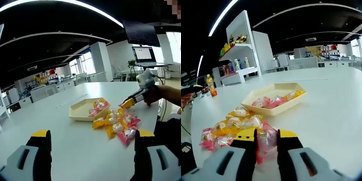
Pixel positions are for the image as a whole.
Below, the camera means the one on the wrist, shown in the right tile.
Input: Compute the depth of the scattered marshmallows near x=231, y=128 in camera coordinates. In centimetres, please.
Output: 14.2cm
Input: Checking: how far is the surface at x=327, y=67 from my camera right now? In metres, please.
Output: 0.750m
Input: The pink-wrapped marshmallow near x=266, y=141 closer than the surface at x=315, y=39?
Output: yes
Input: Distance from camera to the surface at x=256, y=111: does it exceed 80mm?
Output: yes
